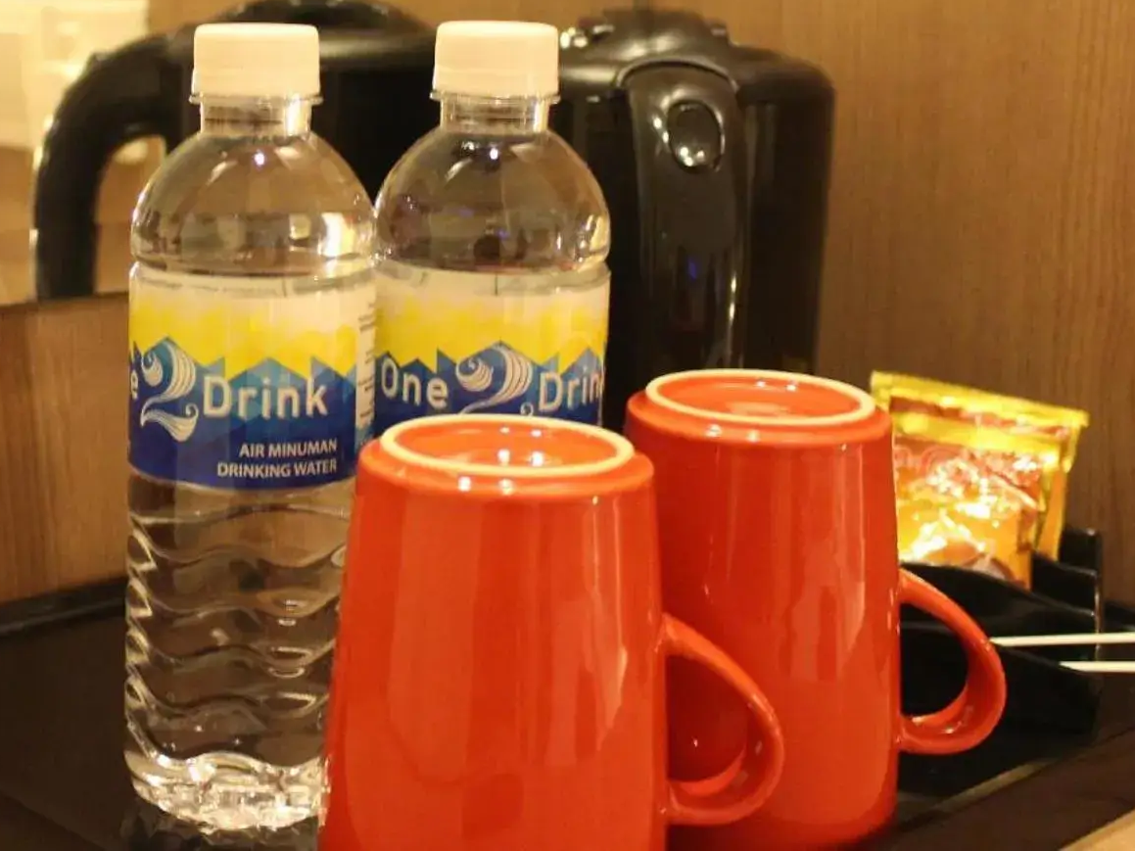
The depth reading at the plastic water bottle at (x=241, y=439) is 684 mm.
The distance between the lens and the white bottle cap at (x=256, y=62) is 700 mm.
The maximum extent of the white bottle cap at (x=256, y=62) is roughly 32 mm.
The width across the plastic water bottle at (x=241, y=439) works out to 61 mm.
